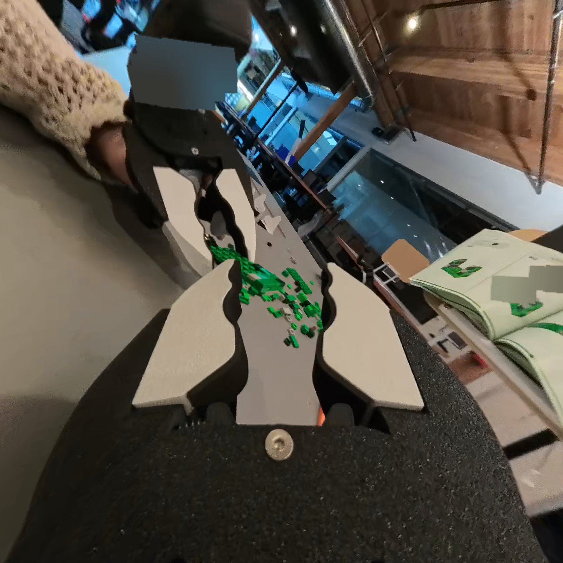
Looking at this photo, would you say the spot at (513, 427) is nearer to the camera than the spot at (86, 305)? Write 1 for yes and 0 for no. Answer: 0
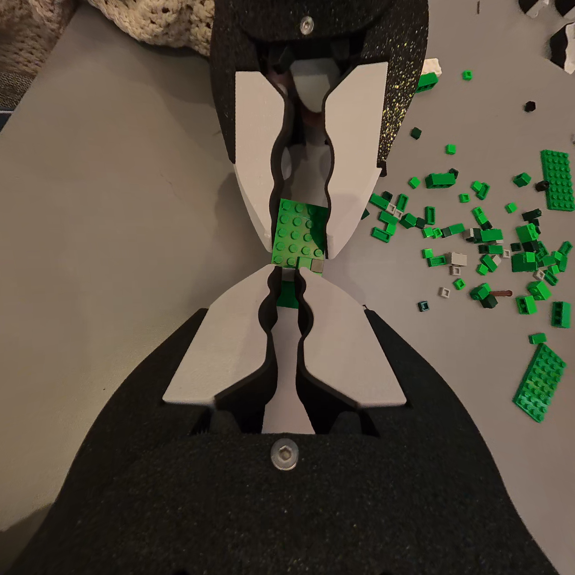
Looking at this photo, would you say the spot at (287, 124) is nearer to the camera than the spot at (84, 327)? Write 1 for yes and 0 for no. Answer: 1
